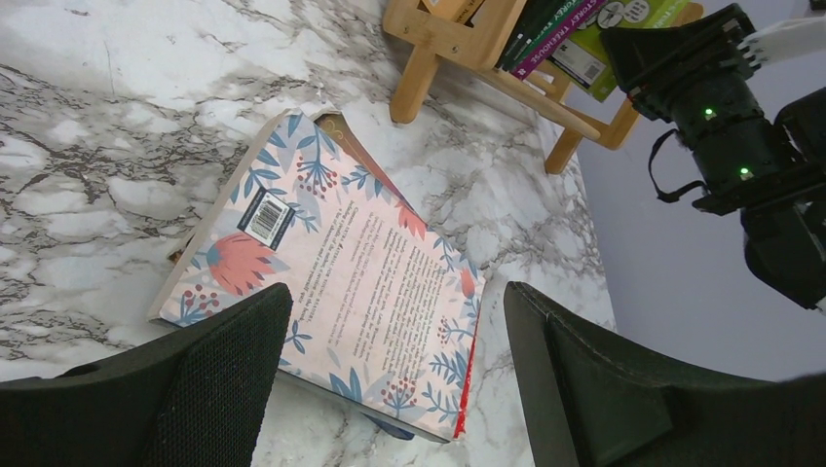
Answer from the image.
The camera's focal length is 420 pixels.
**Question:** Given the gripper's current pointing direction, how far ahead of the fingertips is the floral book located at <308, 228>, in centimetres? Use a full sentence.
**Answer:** The forward distance from the fingertips along the gripper's axis to the floral book located at <308, 228> is 7.3 centimetres.

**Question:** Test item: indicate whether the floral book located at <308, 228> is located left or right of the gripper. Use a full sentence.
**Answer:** To bring the tool in line with the floral book located at <308, 228>, nudge it left.

